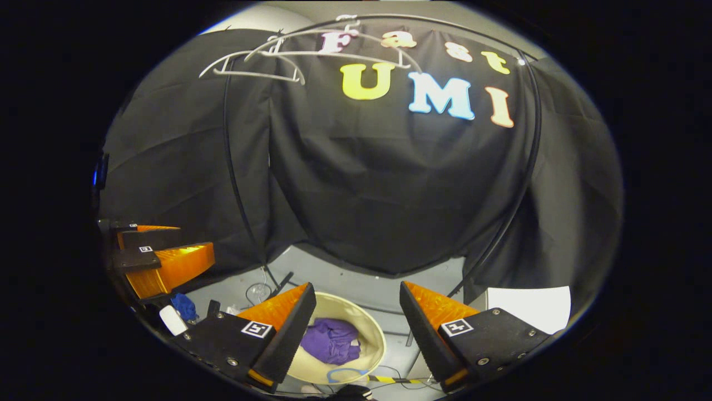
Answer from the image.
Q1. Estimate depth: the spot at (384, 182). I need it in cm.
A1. 92

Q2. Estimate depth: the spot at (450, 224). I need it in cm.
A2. 96

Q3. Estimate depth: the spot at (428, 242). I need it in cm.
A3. 101

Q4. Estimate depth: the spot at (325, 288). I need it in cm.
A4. 92

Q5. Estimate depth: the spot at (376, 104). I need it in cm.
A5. 82

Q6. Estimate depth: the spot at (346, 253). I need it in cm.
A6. 111

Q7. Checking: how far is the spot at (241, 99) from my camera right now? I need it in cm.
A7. 72

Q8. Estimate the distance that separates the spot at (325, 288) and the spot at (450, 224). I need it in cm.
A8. 84

